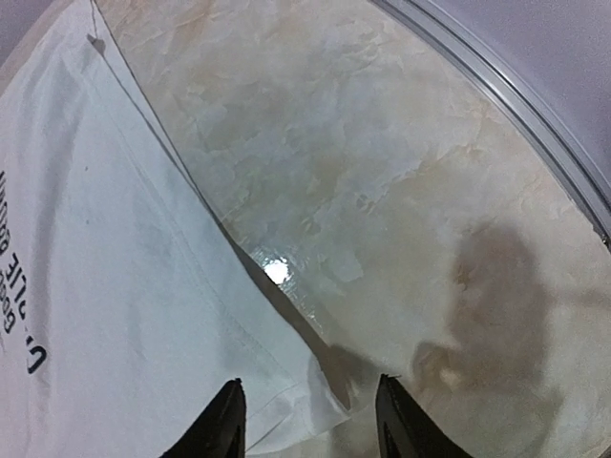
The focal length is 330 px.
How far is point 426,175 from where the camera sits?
150mm

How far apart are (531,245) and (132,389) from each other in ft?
0.781

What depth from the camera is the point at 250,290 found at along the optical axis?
15.9 cm

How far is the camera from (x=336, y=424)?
0.141m

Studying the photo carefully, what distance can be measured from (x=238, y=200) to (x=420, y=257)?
0.315ft

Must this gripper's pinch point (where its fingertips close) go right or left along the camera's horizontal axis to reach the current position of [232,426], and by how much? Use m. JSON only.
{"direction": "left", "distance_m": 0.023}

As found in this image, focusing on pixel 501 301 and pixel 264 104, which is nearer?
pixel 501 301

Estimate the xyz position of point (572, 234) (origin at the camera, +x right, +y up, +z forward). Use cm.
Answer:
(13.7, -0.3, 12.9)

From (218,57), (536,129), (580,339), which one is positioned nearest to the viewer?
(580,339)

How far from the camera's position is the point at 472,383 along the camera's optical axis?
0.429 ft

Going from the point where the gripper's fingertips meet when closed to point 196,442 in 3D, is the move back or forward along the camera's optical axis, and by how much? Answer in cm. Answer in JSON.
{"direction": "back", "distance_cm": 3.4}

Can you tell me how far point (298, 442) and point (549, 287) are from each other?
149mm

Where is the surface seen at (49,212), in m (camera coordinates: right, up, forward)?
(-0.203, 0.012, 0.201)

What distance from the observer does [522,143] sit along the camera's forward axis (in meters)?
0.141

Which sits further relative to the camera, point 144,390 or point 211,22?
point 211,22

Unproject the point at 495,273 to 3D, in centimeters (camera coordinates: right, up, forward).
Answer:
(8.9, -2.2, 13.6)

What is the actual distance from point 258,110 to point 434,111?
96mm

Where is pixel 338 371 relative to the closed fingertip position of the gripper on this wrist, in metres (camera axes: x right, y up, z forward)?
(0.014, -0.016, 0.052)

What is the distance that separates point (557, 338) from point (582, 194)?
8.3 cm

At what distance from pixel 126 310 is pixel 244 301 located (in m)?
0.079

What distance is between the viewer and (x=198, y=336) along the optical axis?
0.161 m

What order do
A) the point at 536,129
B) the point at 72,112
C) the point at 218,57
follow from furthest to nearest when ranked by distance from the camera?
the point at 72,112 → the point at 218,57 → the point at 536,129

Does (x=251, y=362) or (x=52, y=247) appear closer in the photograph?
(x=251, y=362)

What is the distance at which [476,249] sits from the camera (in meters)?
0.140

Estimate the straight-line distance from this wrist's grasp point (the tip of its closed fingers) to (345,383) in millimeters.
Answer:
57

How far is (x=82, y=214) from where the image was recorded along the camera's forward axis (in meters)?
0.191

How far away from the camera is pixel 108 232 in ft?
0.600
